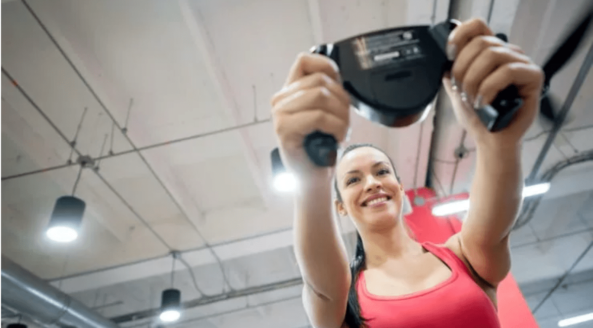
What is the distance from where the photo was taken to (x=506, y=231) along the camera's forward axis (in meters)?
0.73

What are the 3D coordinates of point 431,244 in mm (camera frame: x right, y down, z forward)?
(339, 204, 946)

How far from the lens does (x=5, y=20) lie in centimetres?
301

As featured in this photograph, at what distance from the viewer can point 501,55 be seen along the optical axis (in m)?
0.54

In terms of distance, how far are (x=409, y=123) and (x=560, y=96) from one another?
449 centimetres

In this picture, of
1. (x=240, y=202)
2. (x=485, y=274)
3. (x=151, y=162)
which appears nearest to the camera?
(x=485, y=274)

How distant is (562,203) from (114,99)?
708 cm

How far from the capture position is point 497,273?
79 cm

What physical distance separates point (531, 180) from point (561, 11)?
2.09m

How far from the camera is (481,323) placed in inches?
28.3

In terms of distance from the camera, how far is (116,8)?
3.07 meters

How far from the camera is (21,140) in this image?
155 inches

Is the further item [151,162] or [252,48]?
[151,162]

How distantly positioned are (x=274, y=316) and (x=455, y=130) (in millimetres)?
6359

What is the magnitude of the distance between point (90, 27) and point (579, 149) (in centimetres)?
575

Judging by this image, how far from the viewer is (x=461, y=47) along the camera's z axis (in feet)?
1.98

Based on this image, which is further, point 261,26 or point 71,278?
point 71,278

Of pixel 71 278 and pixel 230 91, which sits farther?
pixel 71 278

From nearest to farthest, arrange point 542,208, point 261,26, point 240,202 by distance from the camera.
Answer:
point 261,26 → point 240,202 → point 542,208

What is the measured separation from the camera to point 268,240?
544cm

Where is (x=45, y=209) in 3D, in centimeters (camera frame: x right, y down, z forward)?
(-347, 62, 518)

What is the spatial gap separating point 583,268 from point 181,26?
8813 millimetres

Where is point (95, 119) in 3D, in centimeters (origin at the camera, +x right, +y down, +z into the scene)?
(-210, -47, 392)
